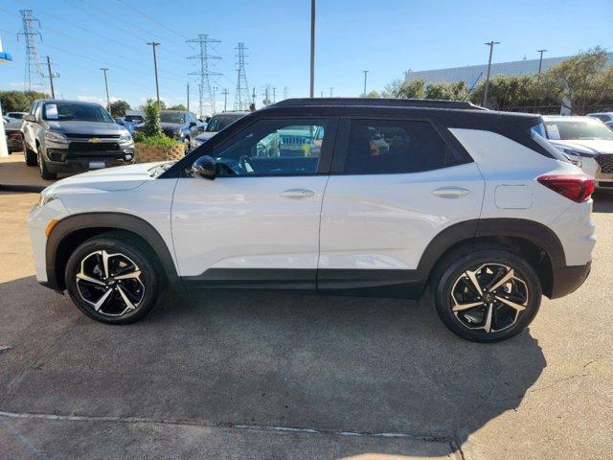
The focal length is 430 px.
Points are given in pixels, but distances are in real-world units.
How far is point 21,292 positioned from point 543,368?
4.48 m

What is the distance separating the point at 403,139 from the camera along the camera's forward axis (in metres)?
3.12

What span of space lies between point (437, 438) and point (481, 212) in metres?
1.52

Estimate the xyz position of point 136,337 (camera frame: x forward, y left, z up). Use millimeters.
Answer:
(3330, 1306, -828)

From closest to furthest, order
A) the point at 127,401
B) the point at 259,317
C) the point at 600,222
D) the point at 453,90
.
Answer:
the point at 127,401 → the point at 259,317 → the point at 600,222 → the point at 453,90

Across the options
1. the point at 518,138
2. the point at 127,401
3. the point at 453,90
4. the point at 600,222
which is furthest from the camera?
the point at 453,90

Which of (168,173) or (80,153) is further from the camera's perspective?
(80,153)

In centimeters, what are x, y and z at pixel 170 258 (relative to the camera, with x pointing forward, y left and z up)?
(327, 102, -21)

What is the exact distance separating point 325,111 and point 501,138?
4.16 ft

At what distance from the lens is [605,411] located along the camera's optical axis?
253 cm

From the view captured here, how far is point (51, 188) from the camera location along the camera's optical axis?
11.3 feet

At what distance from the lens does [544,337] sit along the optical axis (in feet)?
11.1

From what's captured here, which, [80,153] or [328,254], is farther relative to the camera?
[80,153]

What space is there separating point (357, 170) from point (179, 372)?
1.85 meters

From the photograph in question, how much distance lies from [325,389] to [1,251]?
4.67m

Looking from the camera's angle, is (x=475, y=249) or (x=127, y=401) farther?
(x=475, y=249)

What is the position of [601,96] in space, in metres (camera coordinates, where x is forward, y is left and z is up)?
(38.50, -26.15, 11.87)

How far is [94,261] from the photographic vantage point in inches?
135

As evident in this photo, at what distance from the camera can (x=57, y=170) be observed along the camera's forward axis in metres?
9.39

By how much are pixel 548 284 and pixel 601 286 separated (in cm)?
161

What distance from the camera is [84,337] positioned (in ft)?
10.9

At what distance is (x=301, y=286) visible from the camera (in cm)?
324

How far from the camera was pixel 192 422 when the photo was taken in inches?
95.2
